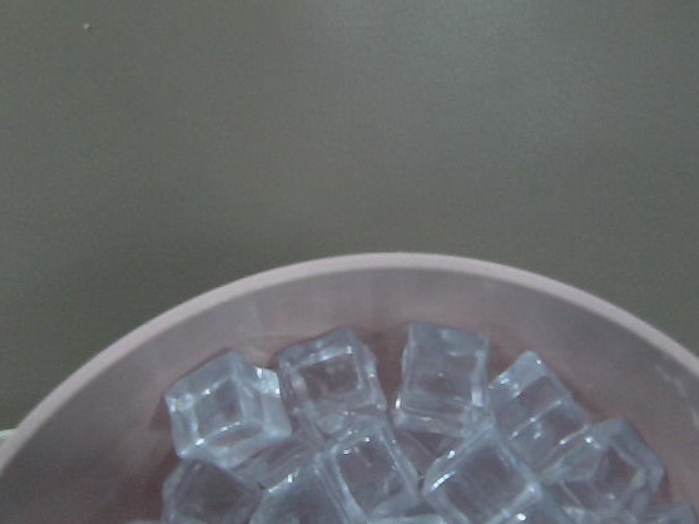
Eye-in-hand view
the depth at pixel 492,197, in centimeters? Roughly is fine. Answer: I'd estimate 24cm.
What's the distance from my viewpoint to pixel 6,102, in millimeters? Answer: 243mm or so.
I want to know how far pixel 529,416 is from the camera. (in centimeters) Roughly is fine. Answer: The camera is 16cm from pixel 529,416.
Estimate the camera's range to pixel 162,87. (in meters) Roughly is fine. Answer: Pixel 162,87 sits about 0.25m away.
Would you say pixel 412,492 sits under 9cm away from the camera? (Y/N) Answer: N
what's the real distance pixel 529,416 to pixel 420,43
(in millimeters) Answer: My estimate is 168mm.
